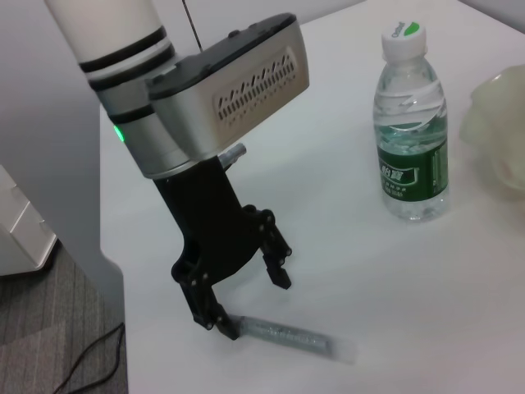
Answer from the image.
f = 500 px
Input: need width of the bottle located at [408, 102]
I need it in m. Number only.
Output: 0.057
